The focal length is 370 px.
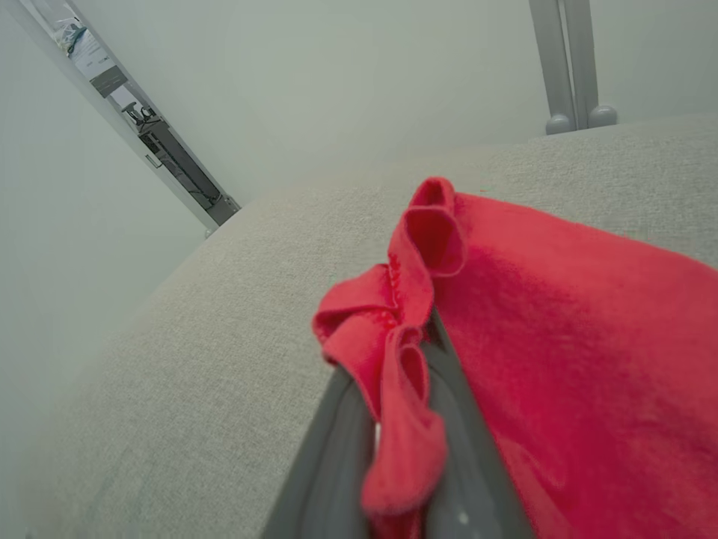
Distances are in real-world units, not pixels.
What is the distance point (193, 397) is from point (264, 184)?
875 millimetres

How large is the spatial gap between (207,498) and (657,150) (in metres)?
0.38

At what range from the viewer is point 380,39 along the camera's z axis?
0.64 m

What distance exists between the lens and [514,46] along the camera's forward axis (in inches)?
21.86

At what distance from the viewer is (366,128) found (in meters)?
0.79

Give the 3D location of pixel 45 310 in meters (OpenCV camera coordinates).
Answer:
(-0.589, 0.077, 0.714)

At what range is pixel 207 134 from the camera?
1.04 m

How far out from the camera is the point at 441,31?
0.59 m

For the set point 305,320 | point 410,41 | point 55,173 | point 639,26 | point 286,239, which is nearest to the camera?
point 305,320

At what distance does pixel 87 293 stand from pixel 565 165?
2.880ft

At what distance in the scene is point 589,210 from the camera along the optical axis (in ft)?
0.74

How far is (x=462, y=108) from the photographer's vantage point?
66.4cm

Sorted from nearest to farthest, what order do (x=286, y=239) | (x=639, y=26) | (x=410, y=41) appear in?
1. (x=286, y=239)
2. (x=639, y=26)
3. (x=410, y=41)

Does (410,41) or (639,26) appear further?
(410,41)

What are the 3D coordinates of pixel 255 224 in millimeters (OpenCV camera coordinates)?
(-137, -60, 501)

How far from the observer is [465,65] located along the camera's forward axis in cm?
60.8

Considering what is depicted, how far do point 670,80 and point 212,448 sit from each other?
0.71m

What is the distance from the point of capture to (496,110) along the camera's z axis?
25.18 inches

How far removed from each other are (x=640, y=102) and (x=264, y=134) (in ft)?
2.59

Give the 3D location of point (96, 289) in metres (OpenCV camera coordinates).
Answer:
(-0.543, 0.041, 0.788)

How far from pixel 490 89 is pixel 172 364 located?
2.045 ft

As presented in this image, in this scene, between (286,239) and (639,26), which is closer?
(286,239)

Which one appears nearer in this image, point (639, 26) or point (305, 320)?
point (305, 320)
